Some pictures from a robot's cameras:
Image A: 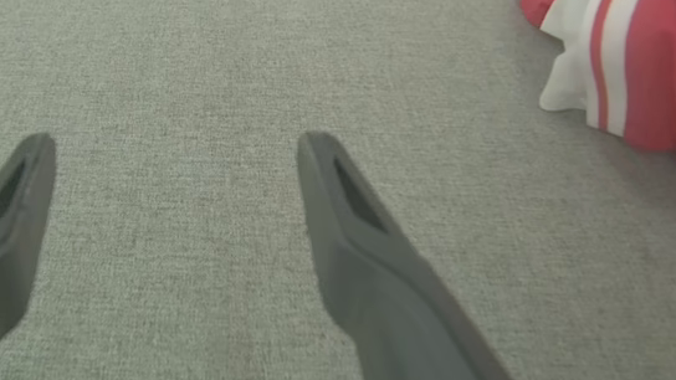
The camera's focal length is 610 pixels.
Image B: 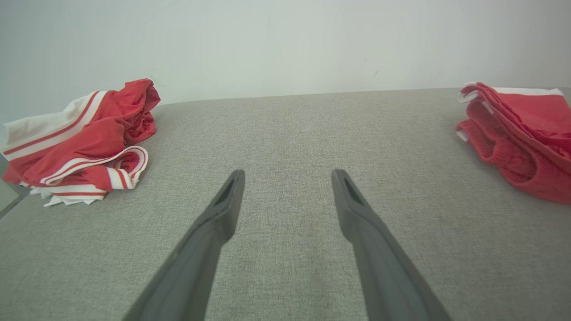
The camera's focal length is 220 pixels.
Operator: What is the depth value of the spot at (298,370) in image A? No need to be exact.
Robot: Maybe 0.19 m.
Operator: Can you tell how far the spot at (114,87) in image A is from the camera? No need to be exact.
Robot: The spot at (114,87) in image A sits about 0.26 m away.
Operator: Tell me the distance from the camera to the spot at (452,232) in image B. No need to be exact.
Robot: It's roughly 0.18 m from the lens.
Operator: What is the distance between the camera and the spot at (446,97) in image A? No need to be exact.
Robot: I'd estimate 0.28 m.
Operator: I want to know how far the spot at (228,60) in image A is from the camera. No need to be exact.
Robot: It's about 0.28 m away.
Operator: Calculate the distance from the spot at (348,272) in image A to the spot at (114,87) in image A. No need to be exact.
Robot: About 0.20 m, straight-line.
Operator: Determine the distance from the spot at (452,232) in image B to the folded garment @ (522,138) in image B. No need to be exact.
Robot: About 0.12 m, straight-line.
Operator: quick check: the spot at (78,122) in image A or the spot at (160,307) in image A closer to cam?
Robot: I'd say the spot at (160,307) in image A.
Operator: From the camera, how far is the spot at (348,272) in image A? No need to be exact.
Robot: Depth: 0.09 m.
